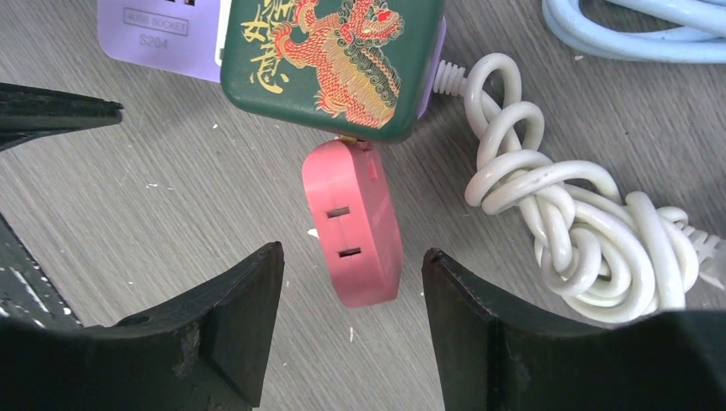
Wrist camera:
1. A caption banner slides in from one edge of the photo. From which edge, bottom or top, must it come to cover the purple power strip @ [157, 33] before the pink plug?
top
2. If x-coordinates increased from the right edge toward the left edge, would the purple power strip have a lower x-coordinate than the dark green socket cube @ [326, 62]?
no
3. Which direction, right or left, would you tug the purple power strip to get it farther from the middle of the image?
left
4. Which statement about distance from the camera is false: the dark green socket cube @ [326, 62] is nearer or the purple power strip is nearer?
the purple power strip is nearer
5. Suppose you skip the purple power strip except when it is farther from the camera than the pink plug. Do you skip the purple power strip?
no
